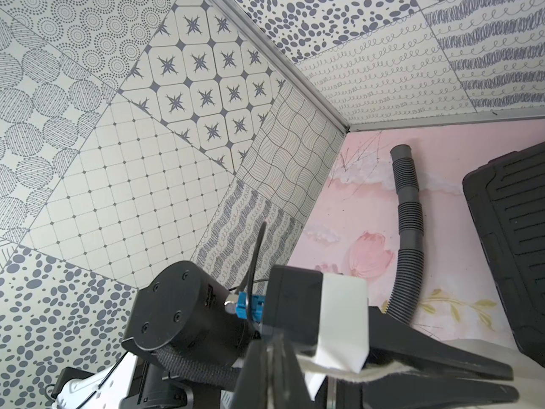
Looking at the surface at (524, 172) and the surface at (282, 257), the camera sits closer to the surface at (524, 172).
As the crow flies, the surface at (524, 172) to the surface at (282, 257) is 0.637 m.
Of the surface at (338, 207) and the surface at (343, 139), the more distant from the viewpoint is the surface at (343, 139).
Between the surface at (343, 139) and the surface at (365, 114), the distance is 0.156 m.
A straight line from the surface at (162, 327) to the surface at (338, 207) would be 0.675 m long.
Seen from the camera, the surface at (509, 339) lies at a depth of 0.429 m.
